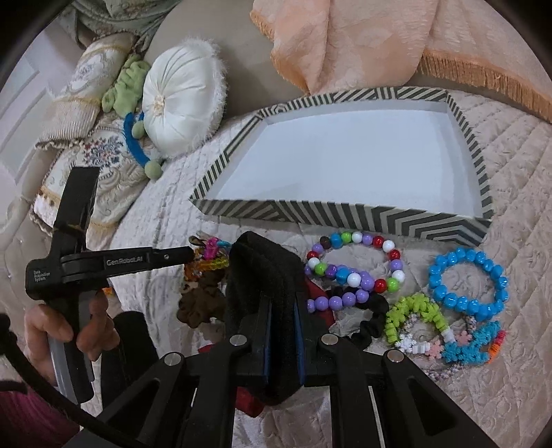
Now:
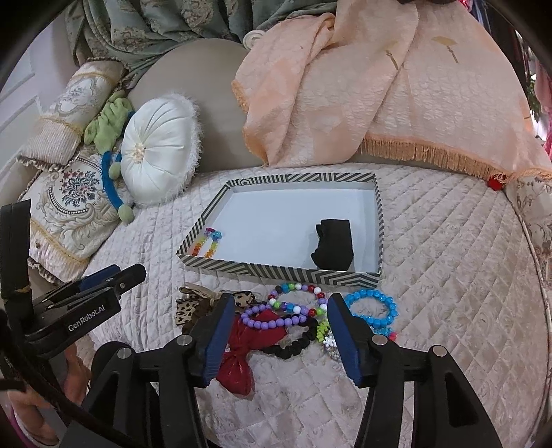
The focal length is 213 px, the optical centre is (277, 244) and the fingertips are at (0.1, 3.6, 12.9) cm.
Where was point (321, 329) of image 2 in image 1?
[394, 319]
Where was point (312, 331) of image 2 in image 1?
[378, 321]
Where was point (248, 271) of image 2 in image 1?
[280, 214]
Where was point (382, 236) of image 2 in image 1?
[481, 164]
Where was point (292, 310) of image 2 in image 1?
[345, 280]
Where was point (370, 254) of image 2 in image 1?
[463, 192]
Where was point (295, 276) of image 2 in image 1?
[353, 219]
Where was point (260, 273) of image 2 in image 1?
[297, 216]
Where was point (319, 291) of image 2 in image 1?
[392, 247]
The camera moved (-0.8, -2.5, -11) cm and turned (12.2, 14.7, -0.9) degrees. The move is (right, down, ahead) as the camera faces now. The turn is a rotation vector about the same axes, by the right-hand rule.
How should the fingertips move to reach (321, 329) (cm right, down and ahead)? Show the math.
Same point in image 1: (394, 319)
Lens distortion: significant, but it mostly cancels in the depth
Corrected for the turn = (394, 319) rotated by (-12.2, -14.7, 0.9) degrees = (337, 365)
Shift in y = 365 - 329 = 36 px
Pixels from centre = 365 - 244 = 121 px
Depth = (focal length × move down - pixels from centre × move ahead) / shift = (213 × (-2.5) - 121 × (-11)) / 36 = (-532.5 - (-1331)) / 36 = 798.5 / 36 = 22.2 cm
Right of the camera ≈ 4.9 cm
Down from the camera ≈ 9.6 cm
From the fingertips = (right, down, depth) - fingertips = (4.9, 9.6, 22.2) - (0.1, 3.6, 12.9) = (4.8, 6.0, 9.3) cm
Between the fingers? no
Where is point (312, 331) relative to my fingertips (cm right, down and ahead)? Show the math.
Same point in image 1: (378, 321)
Lens distortion: significant, but it mostly cancels in the depth
Corrected for the turn = (378, 321) rotated by (-12.2, -14.7, 0.9) degrees = (322, 369)
Shift in y = 369 - 331 = 38 px
Pixels from centre = 369 - 244 = 125 px
Depth = (focal length × move down - pixels from centre × move ahead) / shift = (213 × (-2.5) - 125 × (-11)) / 38 = (-532.5 - (-1375)) / 38 = 842.5 / 38 = 22.2 cm
Right of the camera ≈ 3.9 cm
Down from the camera ≈ 9.7 cm
From the fingertips = (right, down, depth) - fingertips = (3.9, 9.7, 22.2) - (0.1, 3.6, 12.9) = (3.8, 6.1, 9.3) cm
Between the fingers? no
